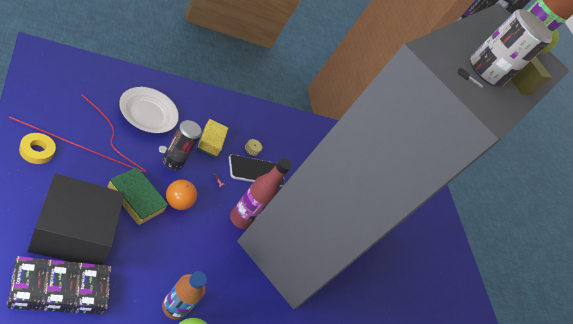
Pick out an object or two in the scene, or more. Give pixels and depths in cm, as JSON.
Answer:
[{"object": "sponge", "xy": [212, 138], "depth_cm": 137.9}, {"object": "can", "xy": [510, 48], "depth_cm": 85.4}, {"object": "bottle", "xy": [184, 295], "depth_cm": 102.0}]

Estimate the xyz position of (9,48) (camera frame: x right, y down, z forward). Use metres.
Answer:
(-1.060, -0.432, 2.074)

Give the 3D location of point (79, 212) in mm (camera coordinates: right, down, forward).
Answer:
(-390, 95, 1023)

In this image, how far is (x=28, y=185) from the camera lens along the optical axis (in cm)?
110.7

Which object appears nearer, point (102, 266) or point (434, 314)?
point (102, 266)

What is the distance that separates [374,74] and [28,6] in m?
1.471

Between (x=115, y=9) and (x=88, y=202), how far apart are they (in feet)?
5.580

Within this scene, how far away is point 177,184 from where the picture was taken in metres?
1.213

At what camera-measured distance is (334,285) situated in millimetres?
1333

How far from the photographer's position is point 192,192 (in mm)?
1220

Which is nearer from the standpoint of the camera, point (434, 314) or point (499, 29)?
point (499, 29)

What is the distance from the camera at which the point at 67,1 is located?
2.377 metres

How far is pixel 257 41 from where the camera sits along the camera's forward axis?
9.327 ft

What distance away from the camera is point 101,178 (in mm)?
1198

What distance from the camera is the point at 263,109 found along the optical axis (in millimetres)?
1599

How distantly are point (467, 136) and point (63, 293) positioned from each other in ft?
2.450

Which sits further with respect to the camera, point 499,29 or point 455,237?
point 455,237

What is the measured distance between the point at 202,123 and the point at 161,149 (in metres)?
0.164
